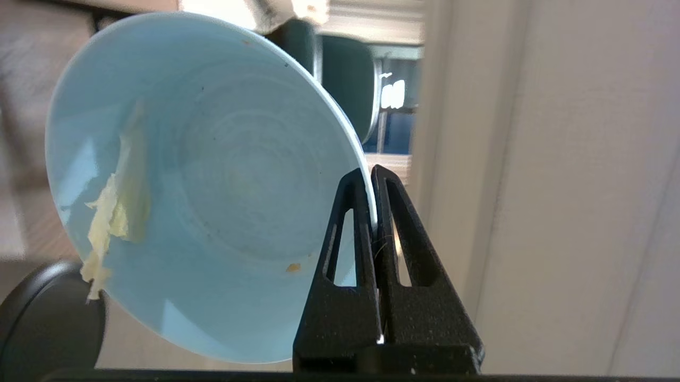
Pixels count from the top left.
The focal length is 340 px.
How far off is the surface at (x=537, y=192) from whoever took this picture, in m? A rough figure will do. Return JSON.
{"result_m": 0.33}
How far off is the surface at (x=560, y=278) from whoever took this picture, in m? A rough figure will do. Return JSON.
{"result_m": 0.30}
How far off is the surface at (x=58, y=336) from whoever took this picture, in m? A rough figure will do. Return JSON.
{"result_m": 0.44}
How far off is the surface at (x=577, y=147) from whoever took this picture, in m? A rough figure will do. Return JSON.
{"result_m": 0.28}
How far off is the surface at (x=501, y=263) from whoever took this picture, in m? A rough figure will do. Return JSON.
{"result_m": 0.38}
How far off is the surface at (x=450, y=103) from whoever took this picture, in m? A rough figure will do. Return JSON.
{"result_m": 0.50}
